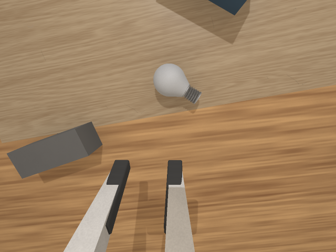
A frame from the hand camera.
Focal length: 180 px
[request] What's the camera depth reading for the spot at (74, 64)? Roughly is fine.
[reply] 8 inches.
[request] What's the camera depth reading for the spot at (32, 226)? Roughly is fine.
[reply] 10 inches.
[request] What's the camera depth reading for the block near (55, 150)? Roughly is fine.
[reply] 7 inches.
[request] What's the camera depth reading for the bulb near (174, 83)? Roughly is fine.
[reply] 6 inches.
